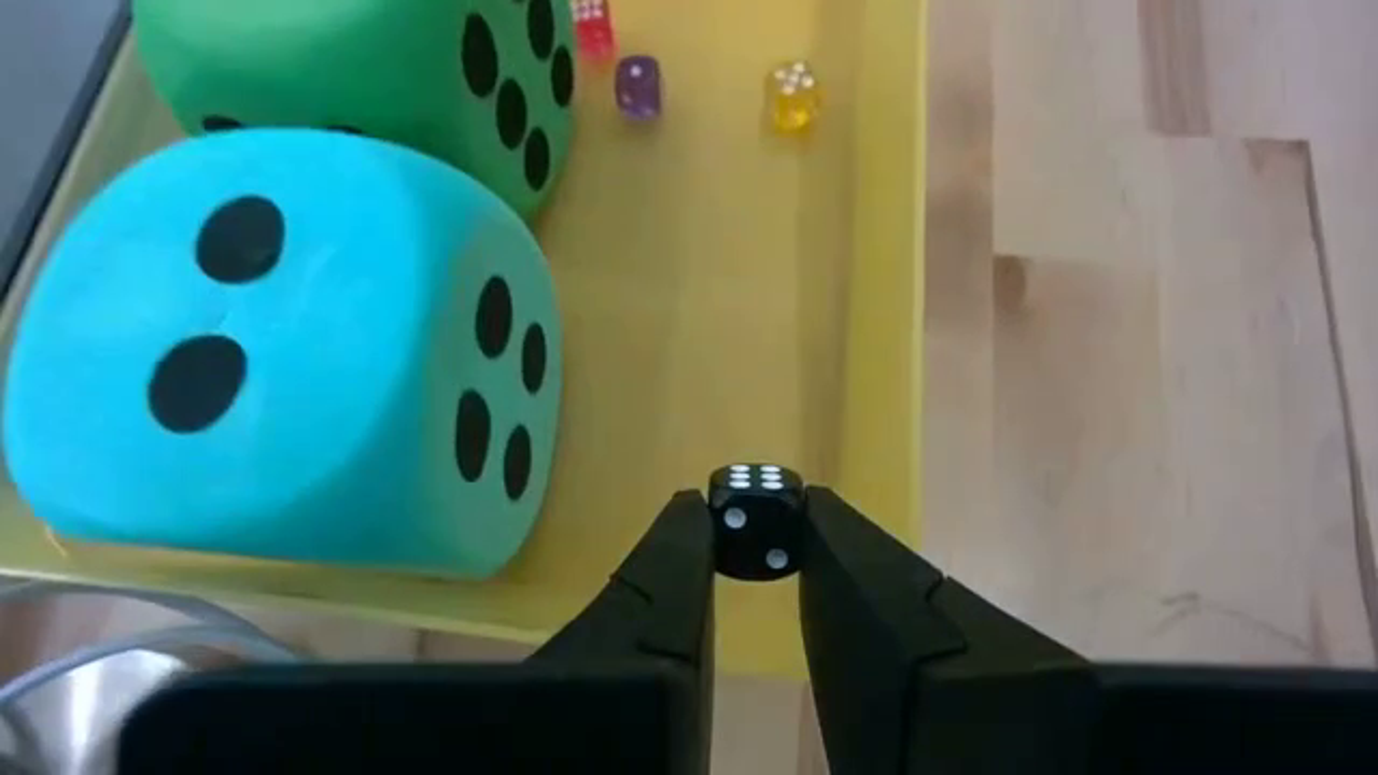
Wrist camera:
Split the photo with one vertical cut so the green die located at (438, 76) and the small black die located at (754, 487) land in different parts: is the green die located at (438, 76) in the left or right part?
left
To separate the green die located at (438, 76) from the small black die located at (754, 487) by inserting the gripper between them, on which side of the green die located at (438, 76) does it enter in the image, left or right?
right
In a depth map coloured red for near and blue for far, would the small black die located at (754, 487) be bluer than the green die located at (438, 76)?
no
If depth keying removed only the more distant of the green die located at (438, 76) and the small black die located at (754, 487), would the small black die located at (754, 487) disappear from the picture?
no
